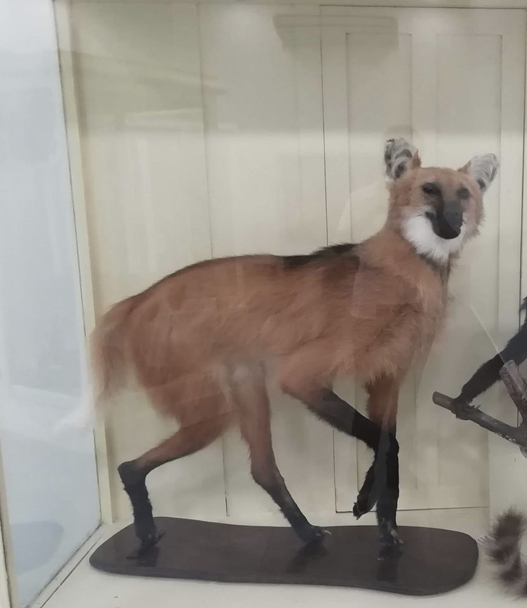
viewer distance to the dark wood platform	2.25 m
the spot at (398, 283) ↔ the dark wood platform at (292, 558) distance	0.79 m
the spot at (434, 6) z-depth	2.19 m
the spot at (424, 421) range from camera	2.36 m
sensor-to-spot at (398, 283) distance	2.19 m
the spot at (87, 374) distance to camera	2.28 m
